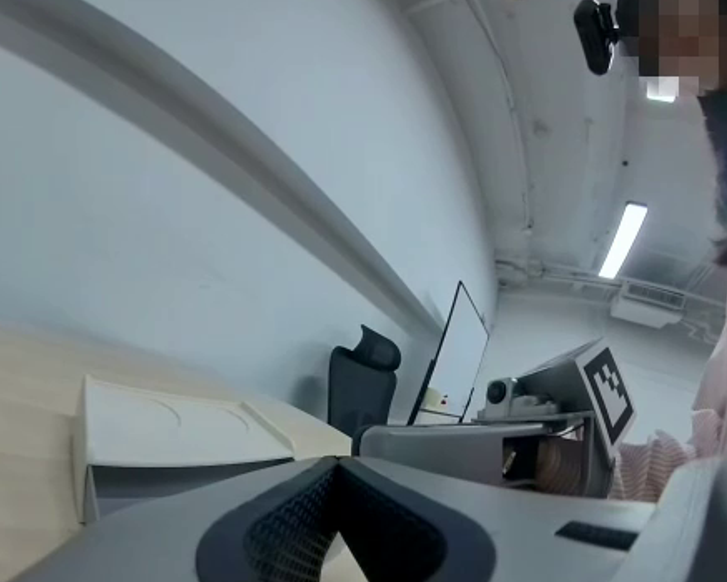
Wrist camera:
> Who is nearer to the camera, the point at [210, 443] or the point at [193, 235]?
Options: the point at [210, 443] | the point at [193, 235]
the point at [210, 443]
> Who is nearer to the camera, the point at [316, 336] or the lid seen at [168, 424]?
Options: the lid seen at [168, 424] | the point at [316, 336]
the lid seen at [168, 424]
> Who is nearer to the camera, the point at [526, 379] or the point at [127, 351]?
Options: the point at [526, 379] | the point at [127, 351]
the point at [526, 379]
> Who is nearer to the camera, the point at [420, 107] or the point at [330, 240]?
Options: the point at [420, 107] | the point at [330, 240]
the point at [330, 240]
